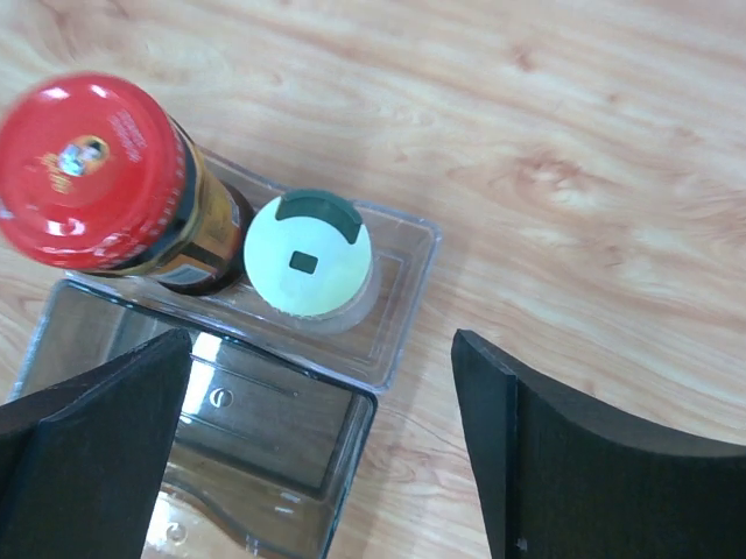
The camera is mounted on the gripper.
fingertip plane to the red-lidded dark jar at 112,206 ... 4 cm
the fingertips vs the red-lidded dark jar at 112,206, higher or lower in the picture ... lower
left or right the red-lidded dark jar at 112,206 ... left
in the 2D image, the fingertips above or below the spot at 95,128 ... below
